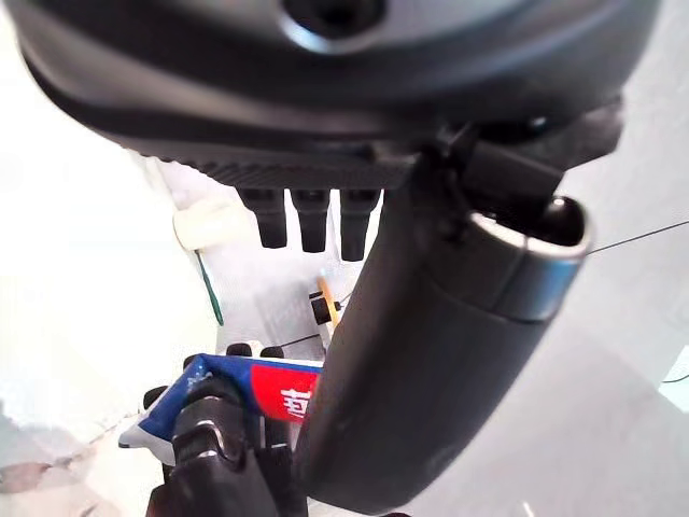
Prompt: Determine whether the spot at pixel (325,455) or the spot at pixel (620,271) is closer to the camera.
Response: The spot at pixel (325,455) is closer to the camera.

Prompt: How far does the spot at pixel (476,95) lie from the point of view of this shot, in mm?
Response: I'd say 45 mm.

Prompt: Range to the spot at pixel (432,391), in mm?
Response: The depth is 72 mm.

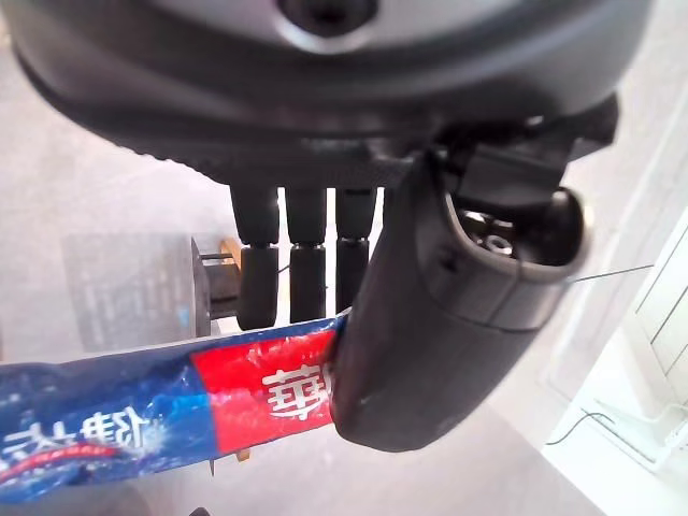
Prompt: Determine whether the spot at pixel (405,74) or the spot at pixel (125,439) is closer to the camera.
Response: The spot at pixel (405,74) is closer to the camera.

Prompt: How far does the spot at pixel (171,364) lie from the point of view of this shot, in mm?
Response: I'd say 100 mm.

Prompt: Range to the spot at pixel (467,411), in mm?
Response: The depth is 77 mm.

